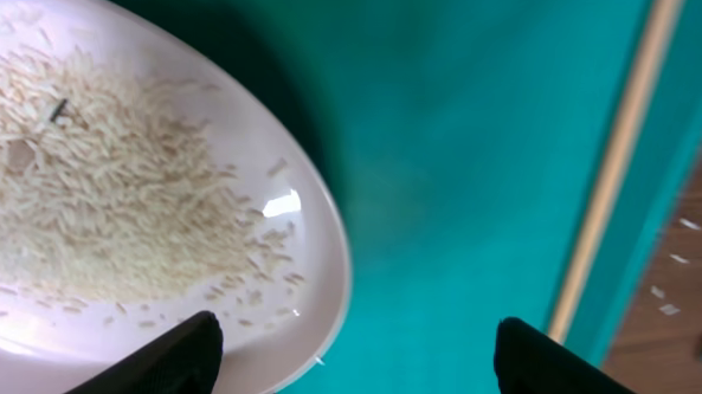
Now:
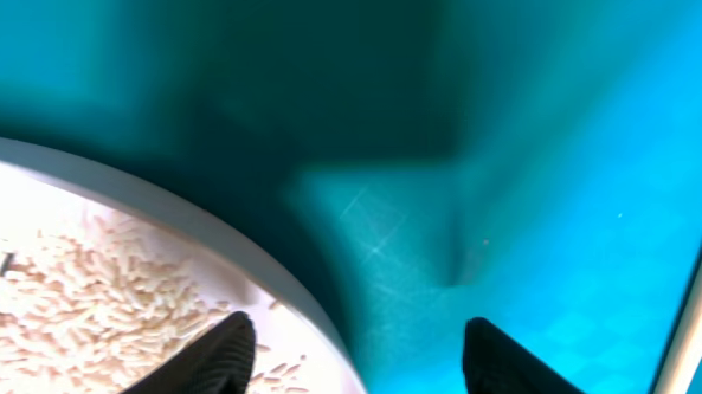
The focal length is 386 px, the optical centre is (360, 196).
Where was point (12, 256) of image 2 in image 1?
[64, 103]
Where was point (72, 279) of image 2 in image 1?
[112, 129]
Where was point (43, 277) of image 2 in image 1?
[87, 125]
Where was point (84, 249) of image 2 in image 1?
[124, 105]
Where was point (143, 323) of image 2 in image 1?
[166, 176]
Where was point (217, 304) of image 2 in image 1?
[225, 168]
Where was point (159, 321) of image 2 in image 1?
[179, 175]
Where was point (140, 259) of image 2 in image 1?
[169, 119]
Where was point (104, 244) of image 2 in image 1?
[141, 102]
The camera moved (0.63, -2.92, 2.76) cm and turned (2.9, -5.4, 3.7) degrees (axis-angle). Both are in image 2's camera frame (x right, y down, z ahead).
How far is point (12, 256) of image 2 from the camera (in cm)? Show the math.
In image 1: (64, 103)
Lens distortion: small
Without the rotation = (64, 103) rotated by (-2.9, 5.4, -3.7) degrees = (116, 145)
Shift in y = 145 - 256 = -111 px
Pixels from centre = 145 - 196 = -51 px
Depth = (focal length × move down - pixels from centre × move ahead) / shift = (386 × (-2.92) - (-51) × 2.76) / (-111) = (-1127.12 - (-140.76)) / (-111) = -986.36 / (-111) = 8.9 cm
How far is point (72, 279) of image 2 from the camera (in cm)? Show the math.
In image 1: (112, 129)
Lens distortion: small
Without the rotation = (112, 129) rotated by (-2.9, 5.4, -3.7) degrees = (159, 166)
Shift in y = 166 - 279 = -113 px
Pixels from centre = 166 - 196 = -30 px
Depth = (focal length × move down - pixels from centre × move ahead) / shift = (386 × (-2.92) - (-30) × 2.76) / (-113) = (-1127.12 - (-82.8)) / (-113) = -1044.32 / (-113) = 9.2 cm
